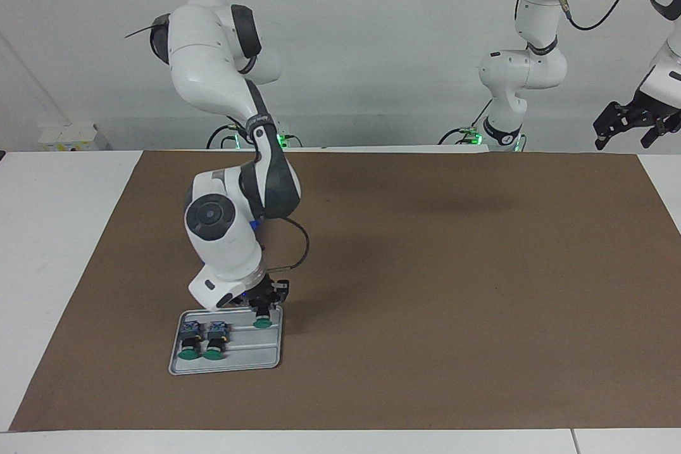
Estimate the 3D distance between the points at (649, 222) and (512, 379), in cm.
64.0
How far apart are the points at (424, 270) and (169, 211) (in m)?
0.724
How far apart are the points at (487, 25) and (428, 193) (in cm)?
86.7
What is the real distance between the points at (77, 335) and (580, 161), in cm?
144.3
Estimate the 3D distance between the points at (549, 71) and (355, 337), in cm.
90.6
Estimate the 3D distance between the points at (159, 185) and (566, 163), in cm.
124.3
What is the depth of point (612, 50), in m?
1.668
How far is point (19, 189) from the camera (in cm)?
112.3
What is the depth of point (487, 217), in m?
1.100
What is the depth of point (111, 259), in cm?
99.3
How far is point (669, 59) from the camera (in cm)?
57.1
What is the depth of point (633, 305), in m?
0.950
